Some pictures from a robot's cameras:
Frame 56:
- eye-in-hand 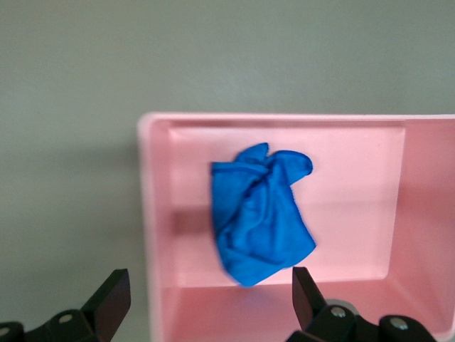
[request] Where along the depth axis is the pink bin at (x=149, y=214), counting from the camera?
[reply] 25.2 cm
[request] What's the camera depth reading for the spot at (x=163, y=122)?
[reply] 26.7 cm
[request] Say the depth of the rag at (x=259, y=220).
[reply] 32.6 cm
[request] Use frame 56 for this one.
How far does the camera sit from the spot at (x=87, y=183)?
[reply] 33.6 cm
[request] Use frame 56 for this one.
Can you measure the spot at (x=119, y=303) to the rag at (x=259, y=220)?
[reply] 21.1 cm
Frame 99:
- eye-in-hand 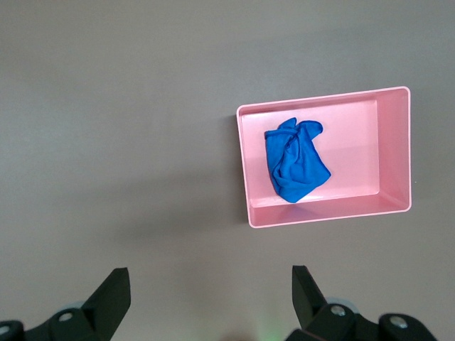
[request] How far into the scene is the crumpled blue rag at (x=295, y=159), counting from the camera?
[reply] 59.3 cm
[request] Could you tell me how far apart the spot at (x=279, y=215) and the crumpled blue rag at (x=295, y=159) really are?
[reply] 12.4 cm
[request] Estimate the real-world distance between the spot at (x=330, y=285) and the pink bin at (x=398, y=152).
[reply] 35.7 cm
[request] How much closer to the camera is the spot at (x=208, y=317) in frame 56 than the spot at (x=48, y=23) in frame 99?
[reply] 26.2 cm
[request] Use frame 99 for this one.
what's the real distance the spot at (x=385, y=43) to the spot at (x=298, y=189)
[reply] 36.2 cm
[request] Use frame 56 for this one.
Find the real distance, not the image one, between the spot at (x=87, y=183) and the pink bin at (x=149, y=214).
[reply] 13.5 cm
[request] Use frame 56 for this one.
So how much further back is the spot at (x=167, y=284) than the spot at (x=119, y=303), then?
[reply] 17.8 cm
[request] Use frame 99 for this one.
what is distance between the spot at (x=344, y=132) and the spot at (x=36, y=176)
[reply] 71.9 cm
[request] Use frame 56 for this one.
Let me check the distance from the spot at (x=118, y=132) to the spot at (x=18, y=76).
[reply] 12.4 cm
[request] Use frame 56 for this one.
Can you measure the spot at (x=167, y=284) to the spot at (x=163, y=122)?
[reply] 18.2 cm
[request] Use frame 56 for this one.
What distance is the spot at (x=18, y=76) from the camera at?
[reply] 30.7 cm
